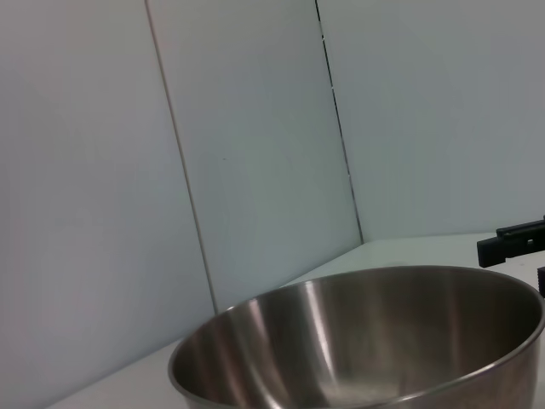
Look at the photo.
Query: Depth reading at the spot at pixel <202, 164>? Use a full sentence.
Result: Seen from the camera, the spot at pixel <202, 164> lies at a depth of 0.703 meters.
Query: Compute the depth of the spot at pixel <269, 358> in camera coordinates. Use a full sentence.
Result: Looking through the camera, the spot at pixel <269, 358> is about 0.398 meters away.
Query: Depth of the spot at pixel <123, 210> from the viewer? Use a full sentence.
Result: The spot at pixel <123, 210> appears at a camera distance of 0.609 meters.
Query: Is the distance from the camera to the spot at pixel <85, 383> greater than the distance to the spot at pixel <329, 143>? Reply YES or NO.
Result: NO.
